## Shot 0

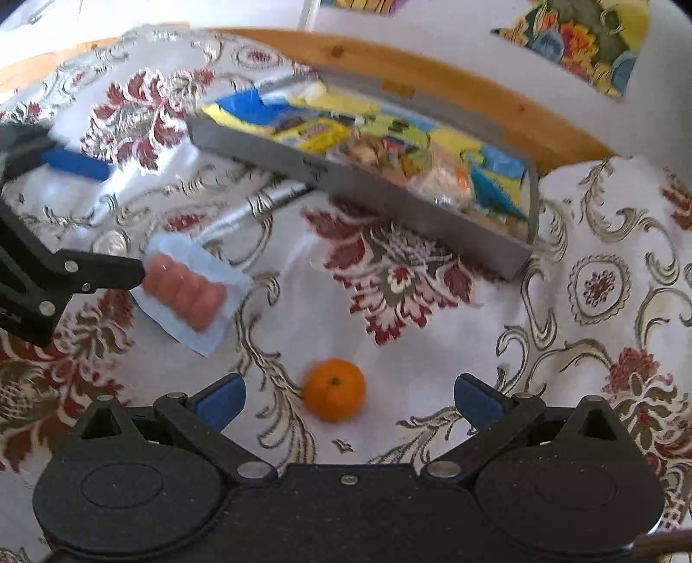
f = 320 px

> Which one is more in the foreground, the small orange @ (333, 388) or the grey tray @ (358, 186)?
The small orange
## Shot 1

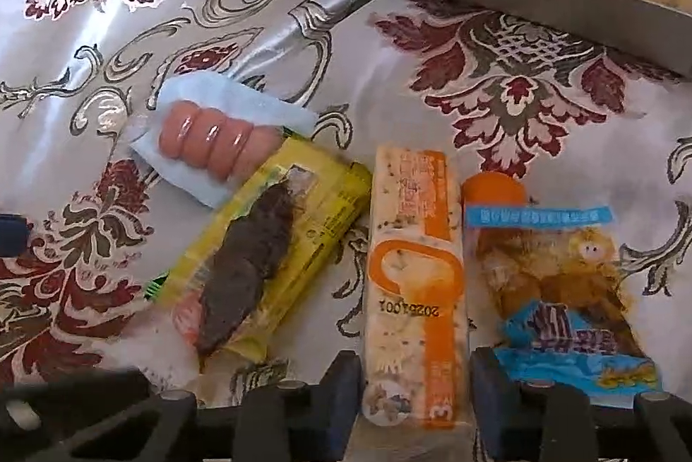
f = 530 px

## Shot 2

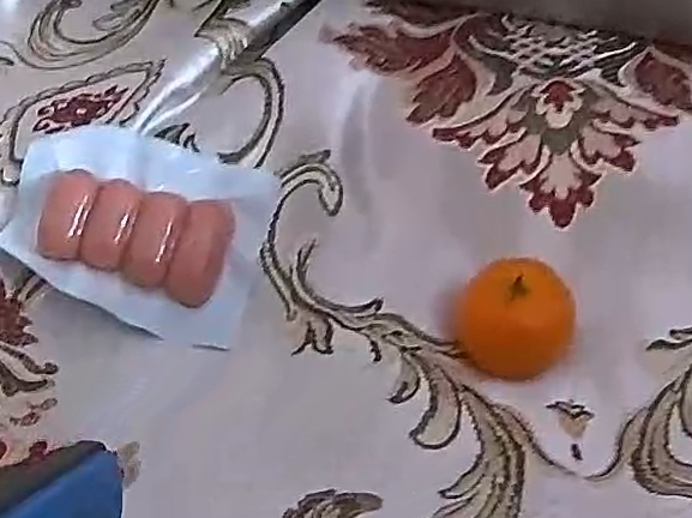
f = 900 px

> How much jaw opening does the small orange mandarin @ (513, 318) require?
Approximately 0.039m
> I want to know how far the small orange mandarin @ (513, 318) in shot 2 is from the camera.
Approximately 0.263m
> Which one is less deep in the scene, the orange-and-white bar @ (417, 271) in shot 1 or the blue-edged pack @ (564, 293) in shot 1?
The orange-and-white bar
